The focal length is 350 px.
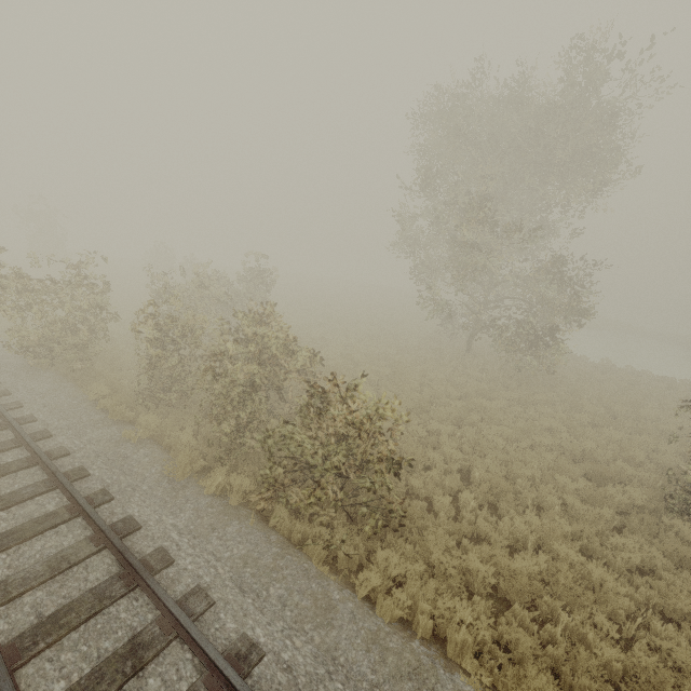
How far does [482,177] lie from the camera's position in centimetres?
1466

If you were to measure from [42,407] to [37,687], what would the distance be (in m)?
7.71

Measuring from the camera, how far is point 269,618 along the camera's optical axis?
4938 mm

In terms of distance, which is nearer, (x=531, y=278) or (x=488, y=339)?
(x=531, y=278)

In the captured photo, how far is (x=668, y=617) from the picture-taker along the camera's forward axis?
636cm

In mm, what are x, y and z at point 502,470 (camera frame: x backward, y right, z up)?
(-9500, 4320, -3429)

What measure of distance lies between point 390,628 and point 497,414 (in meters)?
9.28

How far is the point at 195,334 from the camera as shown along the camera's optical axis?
999cm

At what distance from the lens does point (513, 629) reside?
5.55 m

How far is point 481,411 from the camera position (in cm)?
1367

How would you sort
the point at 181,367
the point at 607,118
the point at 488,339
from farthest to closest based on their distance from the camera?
the point at 488,339 → the point at 607,118 → the point at 181,367

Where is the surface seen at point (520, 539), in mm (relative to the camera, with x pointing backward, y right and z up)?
(-7535, 3826, -4227)

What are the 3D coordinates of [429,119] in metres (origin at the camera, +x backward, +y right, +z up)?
(-17.19, 4.16, 11.25)

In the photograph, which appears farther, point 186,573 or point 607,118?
point 607,118

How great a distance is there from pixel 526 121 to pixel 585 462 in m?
14.0

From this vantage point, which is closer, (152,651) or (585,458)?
(152,651)

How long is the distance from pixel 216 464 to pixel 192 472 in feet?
1.87

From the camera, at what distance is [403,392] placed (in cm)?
1478

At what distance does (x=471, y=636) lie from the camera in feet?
17.3

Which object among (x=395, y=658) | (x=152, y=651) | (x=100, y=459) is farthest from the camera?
(x=100, y=459)

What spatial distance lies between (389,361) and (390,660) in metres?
14.5
